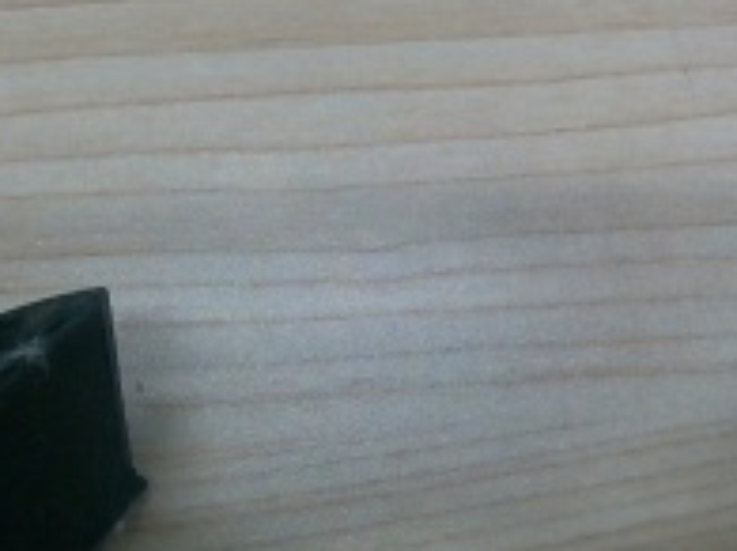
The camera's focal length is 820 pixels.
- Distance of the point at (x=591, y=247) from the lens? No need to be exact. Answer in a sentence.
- The distance from the camera to the point at (x=591, y=247) comes out to 109 mm.
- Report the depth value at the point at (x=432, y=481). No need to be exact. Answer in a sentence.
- The distance between the lens and the point at (x=432, y=481) is 98 mm.
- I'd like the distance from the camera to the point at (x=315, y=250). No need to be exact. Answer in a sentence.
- The camera is separated from the point at (x=315, y=250) by 113 mm.
